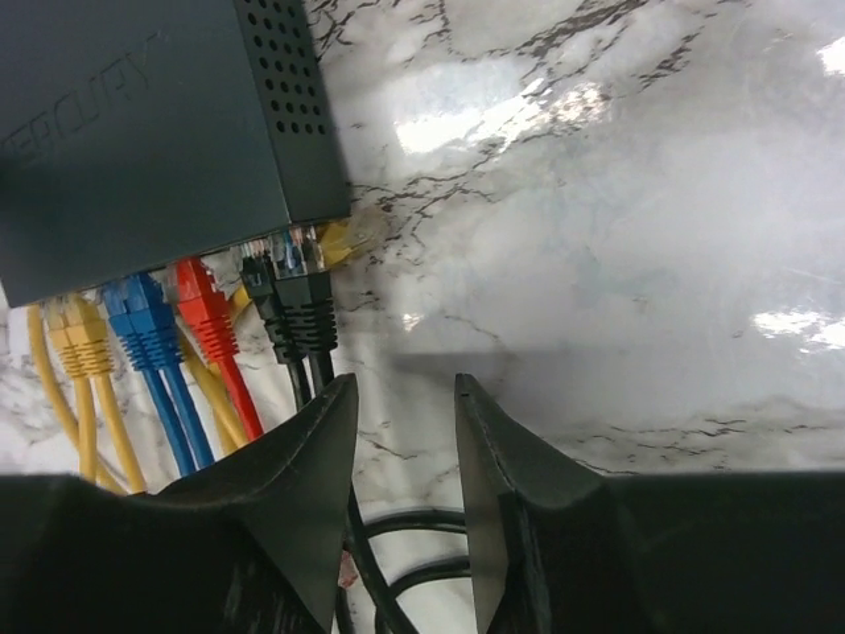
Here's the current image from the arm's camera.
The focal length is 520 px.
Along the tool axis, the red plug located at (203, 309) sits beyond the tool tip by 27mm.
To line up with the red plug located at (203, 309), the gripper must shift left.
